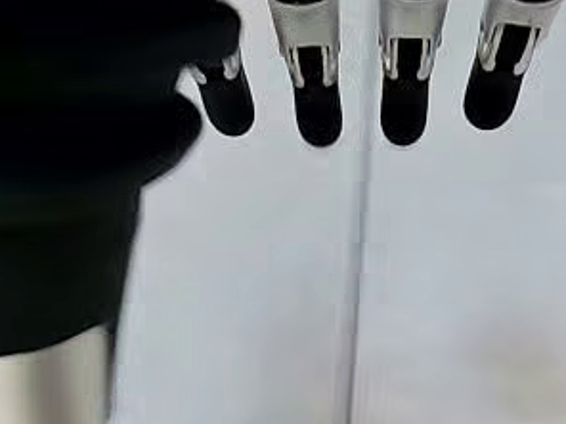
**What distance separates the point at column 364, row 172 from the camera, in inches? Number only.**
27.6

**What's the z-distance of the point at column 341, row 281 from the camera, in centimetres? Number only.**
67.6

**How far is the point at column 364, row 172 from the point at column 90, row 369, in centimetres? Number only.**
64.3

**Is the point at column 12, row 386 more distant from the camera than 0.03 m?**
Yes

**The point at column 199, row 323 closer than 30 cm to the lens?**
No

